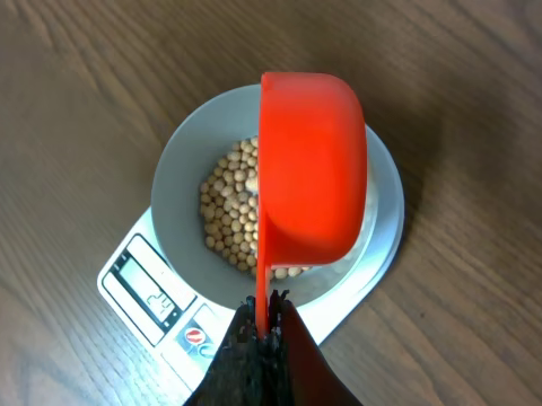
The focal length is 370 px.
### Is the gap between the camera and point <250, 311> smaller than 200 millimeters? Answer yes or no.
yes

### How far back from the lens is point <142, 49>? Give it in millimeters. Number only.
310

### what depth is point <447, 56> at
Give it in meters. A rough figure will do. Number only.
0.26

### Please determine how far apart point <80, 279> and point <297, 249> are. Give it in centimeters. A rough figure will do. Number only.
27

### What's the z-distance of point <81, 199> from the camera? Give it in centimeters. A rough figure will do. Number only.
31

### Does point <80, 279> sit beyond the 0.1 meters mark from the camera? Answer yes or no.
yes

